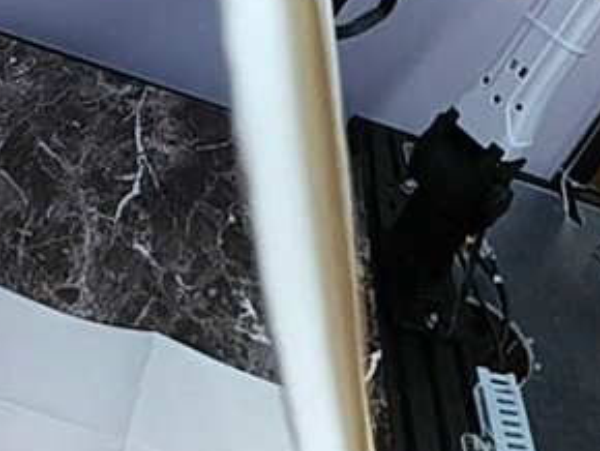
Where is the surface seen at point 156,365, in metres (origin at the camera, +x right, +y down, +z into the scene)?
(-0.094, 0.092, 0.453)

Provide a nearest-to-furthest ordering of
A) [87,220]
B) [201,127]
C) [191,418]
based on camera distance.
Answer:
1. [191,418]
2. [87,220]
3. [201,127]

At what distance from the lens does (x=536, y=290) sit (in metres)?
0.686

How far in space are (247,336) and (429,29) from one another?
0.423 m

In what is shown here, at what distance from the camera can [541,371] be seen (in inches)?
23.63

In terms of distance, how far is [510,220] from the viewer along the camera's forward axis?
76.7 cm

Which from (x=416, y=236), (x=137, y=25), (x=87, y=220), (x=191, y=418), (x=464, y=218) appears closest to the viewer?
(x=191, y=418)

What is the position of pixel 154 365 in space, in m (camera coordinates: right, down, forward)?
(-0.095, 0.092, 0.452)

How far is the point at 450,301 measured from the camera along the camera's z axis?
61.2 centimetres

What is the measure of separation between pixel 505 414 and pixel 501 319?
0.108m

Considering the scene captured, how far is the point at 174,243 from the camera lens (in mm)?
551

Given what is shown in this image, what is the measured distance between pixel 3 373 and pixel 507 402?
1.259 ft

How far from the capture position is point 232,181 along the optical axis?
63.7 cm

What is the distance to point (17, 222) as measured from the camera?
501mm

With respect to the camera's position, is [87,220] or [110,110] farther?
[110,110]

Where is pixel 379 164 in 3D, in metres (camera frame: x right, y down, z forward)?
(0.084, -0.064, 0.748)

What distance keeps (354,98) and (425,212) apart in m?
0.251

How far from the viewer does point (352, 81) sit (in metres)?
0.796

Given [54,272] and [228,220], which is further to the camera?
[228,220]

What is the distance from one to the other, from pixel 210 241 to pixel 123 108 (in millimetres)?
174

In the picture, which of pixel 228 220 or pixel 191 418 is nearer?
pixel 191 418

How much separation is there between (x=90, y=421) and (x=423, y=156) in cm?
33.2

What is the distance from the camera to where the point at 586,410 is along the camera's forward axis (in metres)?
0.581
